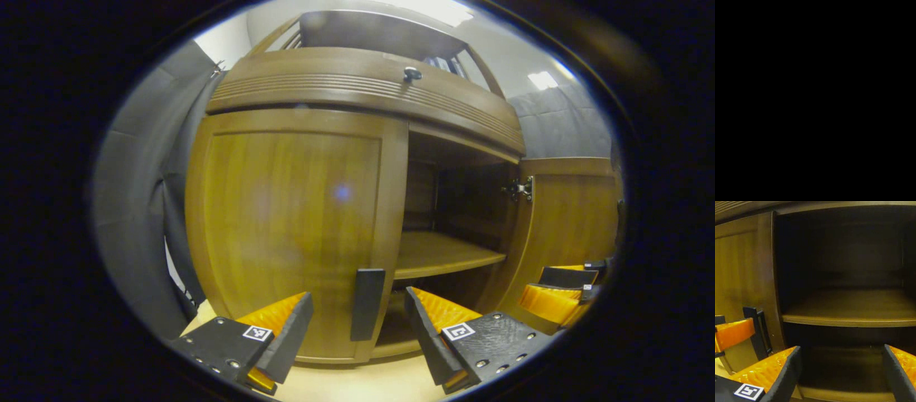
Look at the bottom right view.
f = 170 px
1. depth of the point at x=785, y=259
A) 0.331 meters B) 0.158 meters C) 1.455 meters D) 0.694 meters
A) 0.331 meters
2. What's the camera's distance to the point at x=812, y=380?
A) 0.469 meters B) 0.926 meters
A) 0.469 meters
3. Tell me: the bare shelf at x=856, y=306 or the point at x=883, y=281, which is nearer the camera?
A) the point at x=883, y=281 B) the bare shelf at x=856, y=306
B) the bare shelf at x=856, y=306
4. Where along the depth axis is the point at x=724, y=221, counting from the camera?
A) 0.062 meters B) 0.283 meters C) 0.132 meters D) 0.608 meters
B) 0.283 meters
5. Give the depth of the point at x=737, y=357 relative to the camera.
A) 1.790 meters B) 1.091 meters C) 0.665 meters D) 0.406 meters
D) 0.406 meters
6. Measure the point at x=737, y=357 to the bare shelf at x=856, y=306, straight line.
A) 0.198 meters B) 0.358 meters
B) 0.358 meters
